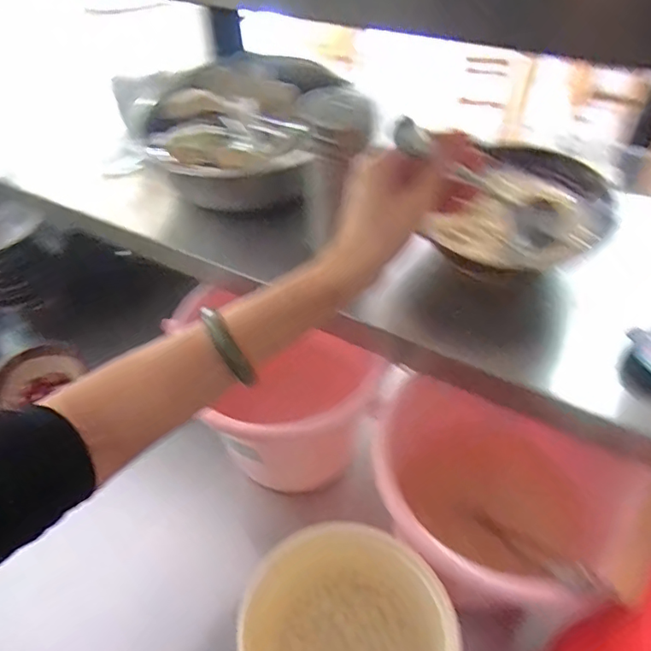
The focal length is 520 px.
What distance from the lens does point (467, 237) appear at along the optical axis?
482 millimetres

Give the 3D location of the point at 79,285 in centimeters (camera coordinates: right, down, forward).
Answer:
(-45.0, -7.2, 92.8)

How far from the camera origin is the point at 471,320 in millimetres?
550

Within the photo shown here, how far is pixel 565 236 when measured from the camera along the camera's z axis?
469 mm

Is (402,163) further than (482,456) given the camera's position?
No

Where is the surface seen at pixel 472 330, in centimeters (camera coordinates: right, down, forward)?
(14.8, 0.7, 55.2)

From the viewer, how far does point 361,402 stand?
533 mm

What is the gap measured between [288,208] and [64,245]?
0.47 metres

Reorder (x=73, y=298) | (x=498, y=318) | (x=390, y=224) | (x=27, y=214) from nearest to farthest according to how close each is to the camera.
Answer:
(x=390, y=224)
(x=498, y=318)
(x=27, y=214)
(x=73, y=298)

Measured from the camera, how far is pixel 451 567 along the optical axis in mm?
438

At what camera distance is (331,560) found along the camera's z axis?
1.973 feet

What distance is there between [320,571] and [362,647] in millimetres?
89

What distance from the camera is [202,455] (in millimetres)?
696

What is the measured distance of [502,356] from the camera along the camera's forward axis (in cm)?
55.2

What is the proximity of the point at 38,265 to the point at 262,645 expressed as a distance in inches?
27.12

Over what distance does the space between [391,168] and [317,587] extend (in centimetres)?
46.4

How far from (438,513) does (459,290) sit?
0.27 m

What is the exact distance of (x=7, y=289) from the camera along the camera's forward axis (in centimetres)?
86.4

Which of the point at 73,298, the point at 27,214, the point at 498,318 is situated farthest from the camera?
the point at 73,298

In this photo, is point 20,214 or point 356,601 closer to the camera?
point 356,601

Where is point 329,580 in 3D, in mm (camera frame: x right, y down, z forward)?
(4, 299, 590)

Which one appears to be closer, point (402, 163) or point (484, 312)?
point (402, 163)

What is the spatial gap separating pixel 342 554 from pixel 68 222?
63.7 cm
